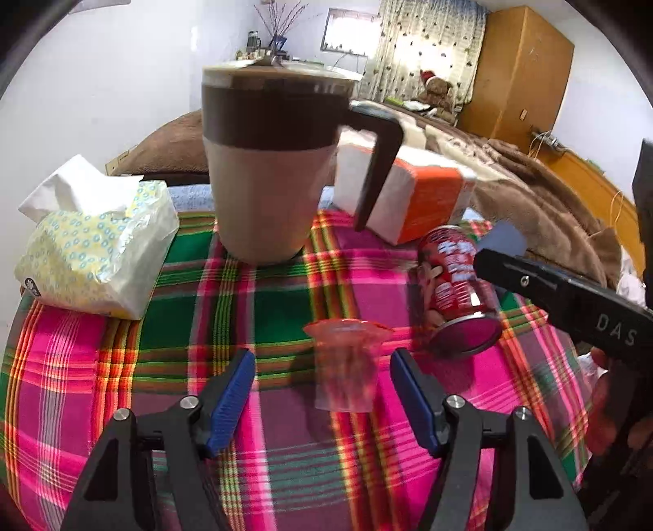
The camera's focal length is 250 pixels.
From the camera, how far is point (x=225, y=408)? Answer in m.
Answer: 0.077 m
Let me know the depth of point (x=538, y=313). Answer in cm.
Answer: 19.1 cm
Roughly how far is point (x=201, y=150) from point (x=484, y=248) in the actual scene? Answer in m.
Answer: 0.475 m
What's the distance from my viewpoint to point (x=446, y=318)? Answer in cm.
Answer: 12.8 cm
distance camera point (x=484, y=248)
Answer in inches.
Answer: 4.8 in
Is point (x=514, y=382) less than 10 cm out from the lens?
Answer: no
